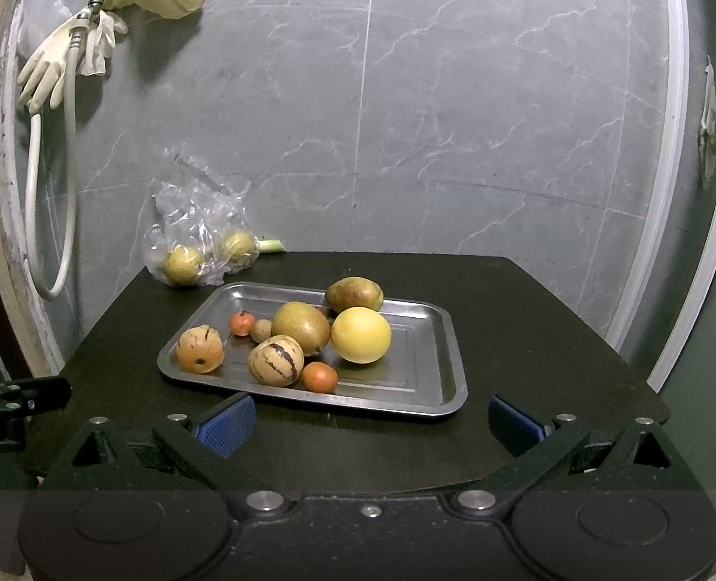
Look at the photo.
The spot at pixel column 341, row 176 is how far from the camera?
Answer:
Around 0.59 metres.
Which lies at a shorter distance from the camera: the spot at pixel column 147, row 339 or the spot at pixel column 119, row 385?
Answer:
Looks like the spot at pixel column 119, row 385.
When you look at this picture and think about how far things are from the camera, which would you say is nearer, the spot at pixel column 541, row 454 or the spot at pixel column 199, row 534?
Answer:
The spot at pixel column 199, row 534 is closer.
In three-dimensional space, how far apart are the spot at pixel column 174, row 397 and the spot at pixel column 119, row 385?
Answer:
roughly 0.07 metres
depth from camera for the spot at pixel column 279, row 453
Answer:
The depth is 0.26 metres.
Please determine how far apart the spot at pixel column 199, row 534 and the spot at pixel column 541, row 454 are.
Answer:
roughly 0.07 metres
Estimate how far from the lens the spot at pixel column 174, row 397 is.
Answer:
The spot at pixel column 174, row 397 sits about 0.30 metres away.
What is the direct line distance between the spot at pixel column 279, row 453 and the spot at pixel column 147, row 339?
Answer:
~0.23 metres
